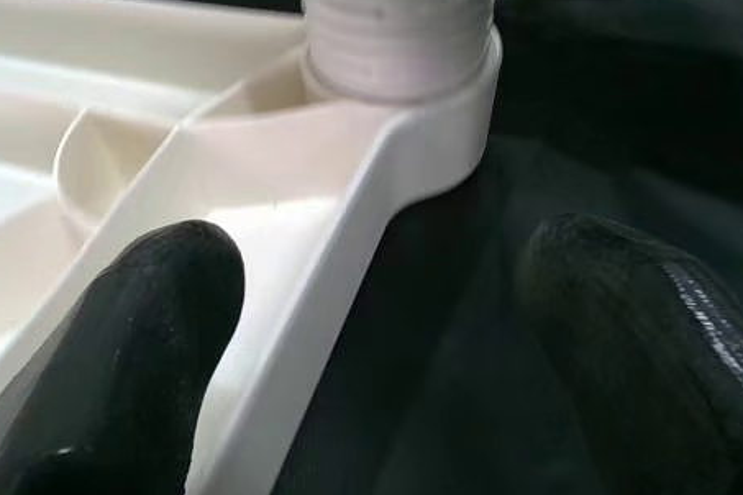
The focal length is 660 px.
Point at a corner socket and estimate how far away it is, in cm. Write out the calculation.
Position in the image: (394, 48)
Opposite edges: (305, 40), (490, 26)
Size in the image = √((490 − 305)² + (40 − 26)²) = 186 px
Physical size ≈ 4.1 cm
Distance from the camera = focal length × physical size / size in the image = 660 × 4.1 / 186 = 14.5 cm
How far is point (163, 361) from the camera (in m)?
0.070
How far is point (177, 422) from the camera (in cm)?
7.2
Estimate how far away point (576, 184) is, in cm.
17.1
